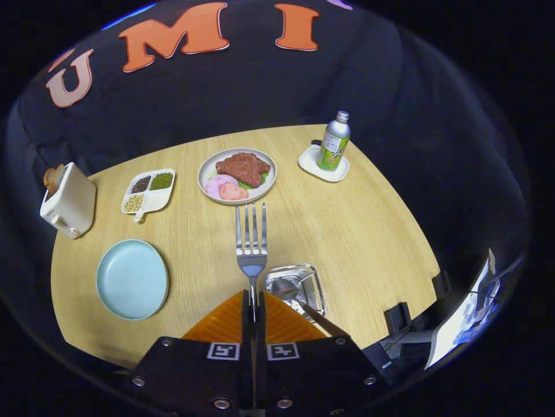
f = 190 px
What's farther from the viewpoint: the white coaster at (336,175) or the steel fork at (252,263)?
the white coaster

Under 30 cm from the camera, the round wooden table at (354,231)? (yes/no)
no

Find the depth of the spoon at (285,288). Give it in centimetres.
28.5 cm

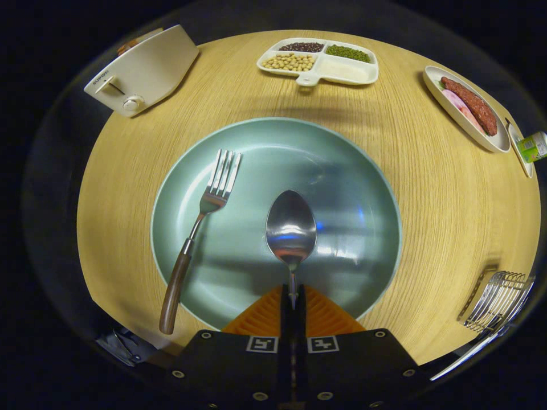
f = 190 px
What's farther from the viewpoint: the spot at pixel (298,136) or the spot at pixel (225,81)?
the spot at pixel (225,81)

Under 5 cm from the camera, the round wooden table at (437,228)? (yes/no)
no

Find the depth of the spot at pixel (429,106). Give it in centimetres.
14.9 cm

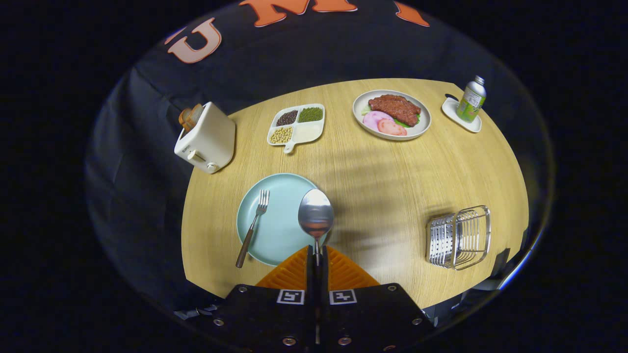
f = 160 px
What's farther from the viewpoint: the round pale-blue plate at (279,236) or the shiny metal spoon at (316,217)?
the round pale-blue plate

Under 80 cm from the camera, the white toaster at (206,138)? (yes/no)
yes

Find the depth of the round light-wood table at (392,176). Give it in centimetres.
30.1 cm

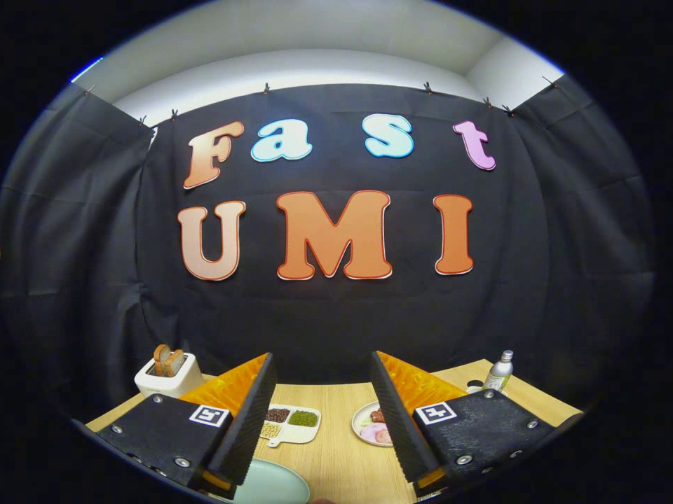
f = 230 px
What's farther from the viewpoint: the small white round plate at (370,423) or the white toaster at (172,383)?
the small white round plate

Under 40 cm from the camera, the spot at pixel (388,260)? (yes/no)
no

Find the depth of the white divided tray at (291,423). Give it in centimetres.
38.4 cm

